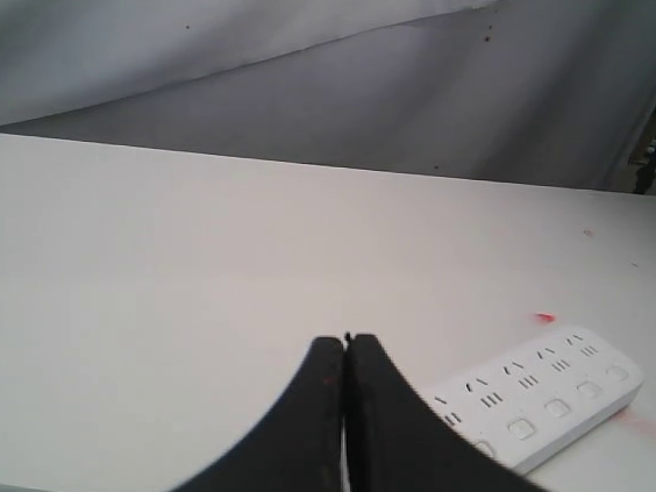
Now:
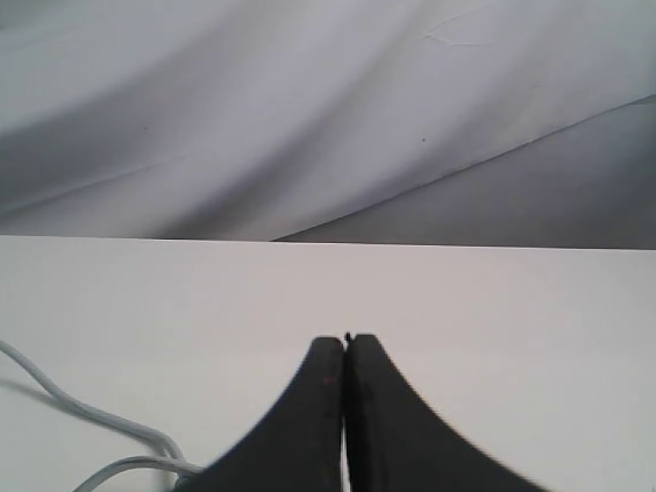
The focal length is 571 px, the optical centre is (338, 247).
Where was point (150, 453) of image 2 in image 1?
out of view
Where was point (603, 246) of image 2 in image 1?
[364, 164]
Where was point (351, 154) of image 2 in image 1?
[98, 31]
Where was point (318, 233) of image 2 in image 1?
[54, 124]
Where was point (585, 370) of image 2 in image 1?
[327, 293]
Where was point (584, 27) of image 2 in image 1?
out of view
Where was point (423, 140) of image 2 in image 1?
[188, 28]
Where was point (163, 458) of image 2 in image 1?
out of view
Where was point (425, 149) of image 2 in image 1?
[189, 39]
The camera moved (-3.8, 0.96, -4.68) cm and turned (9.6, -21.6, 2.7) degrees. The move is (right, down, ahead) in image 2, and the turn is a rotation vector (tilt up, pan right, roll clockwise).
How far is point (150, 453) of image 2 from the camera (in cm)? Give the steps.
Match in image 1: out of view, so can't triangulate
Depth: about 38.7 cm
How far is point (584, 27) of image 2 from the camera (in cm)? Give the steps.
Match in image 1: out of view, so can't triangulate
Depth: about 87.4 cm
